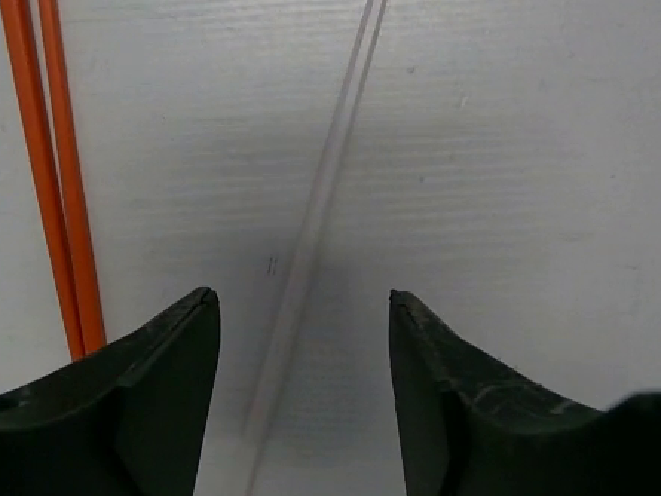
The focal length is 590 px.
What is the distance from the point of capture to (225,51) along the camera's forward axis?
17.5 centimetres

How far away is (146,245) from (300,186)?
0.056 metres

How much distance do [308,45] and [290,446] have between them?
14.4 cm

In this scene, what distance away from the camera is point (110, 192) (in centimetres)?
18.9

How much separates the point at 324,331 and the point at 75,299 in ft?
0.286

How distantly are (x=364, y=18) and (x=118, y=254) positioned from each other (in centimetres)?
11.1

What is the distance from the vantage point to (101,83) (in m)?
0.178

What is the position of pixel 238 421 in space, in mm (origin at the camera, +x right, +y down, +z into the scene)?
(-34, 64, 217)

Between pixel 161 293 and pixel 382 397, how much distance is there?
88 mm

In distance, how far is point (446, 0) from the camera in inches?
6.77

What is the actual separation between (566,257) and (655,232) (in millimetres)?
31

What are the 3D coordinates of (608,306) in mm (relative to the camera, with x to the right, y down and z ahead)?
(97, 20, 205)

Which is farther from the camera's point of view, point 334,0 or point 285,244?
point 285,244

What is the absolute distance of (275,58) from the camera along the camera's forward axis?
0.579 feet

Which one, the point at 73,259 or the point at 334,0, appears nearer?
the point at 334,0

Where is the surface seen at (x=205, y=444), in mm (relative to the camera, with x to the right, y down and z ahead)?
(-47, 74, 220)

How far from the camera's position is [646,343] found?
21.0 cm

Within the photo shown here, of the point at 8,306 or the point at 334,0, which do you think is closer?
the point at 334,0

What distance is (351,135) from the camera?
0.184 metres

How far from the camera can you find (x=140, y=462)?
8.7cm

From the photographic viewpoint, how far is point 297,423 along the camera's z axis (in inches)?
8.58
